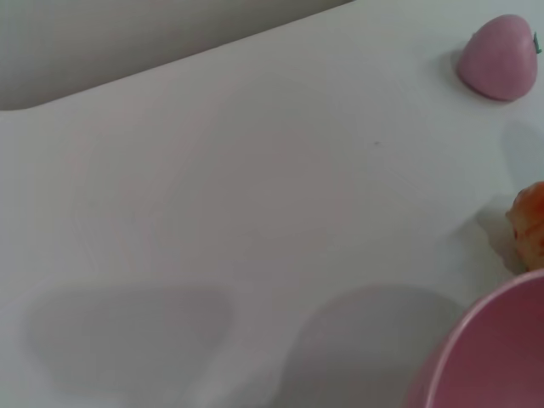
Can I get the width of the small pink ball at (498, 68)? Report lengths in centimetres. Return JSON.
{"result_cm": 6.0}
